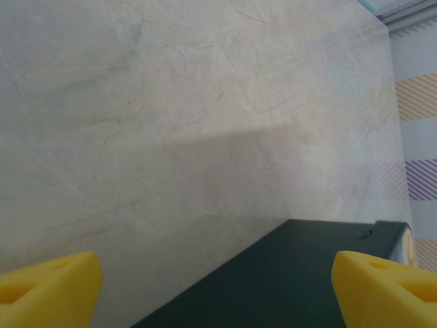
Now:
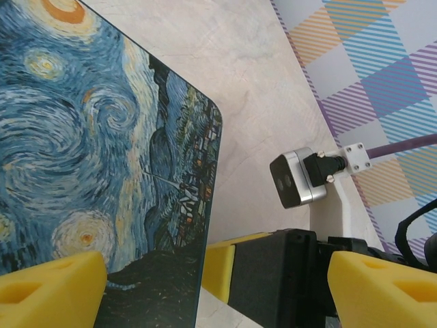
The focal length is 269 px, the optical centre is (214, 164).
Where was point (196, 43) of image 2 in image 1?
[347, 123]
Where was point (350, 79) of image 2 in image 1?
out of view
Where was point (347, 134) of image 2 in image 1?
[420, 202]
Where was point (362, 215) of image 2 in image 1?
hidden
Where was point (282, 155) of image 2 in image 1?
moved
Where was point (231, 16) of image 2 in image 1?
[368, 80]
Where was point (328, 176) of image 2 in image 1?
moved
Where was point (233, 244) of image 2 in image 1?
moved
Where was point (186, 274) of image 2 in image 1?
moved
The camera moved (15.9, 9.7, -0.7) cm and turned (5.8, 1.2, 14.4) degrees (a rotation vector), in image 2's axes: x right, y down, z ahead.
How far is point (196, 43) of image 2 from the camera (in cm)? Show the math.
In image 1: (347, 123)
Lens distortion: small
Without the rotation = (347, 123) rotated by (-5.8, -1.2, -14.4) degrees = (327, 120)
Shift in x = 327 - 196 = 131 px
Pixels from centre = 327 - 214 = 113 px
Depth = (focal length * move right - pixels from centre * move ahead) / shift = (269 * 15.9 - 113 * (-0.7)) / 131 = (4277.1 - (-79.1)) / 131 = 4356.2 / 131 = 33.3 cm
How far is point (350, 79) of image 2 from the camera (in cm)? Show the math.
In image 1: out of view, so can't triangulate
Estimated depth ≈ 56.8 cm
